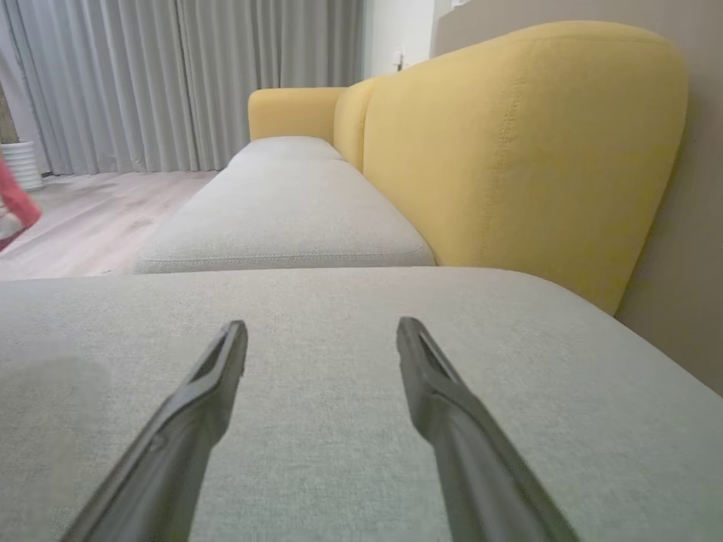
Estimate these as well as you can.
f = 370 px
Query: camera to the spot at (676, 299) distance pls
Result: About 62.7 cm.
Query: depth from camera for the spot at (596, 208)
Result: About 61.5 cm.
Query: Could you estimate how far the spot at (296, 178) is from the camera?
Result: About 109.7 cm.
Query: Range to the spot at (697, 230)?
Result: About 59.9 cm.
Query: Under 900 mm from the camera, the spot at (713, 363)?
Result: Yes.
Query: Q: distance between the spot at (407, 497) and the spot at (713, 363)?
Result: About 61.3 cm.
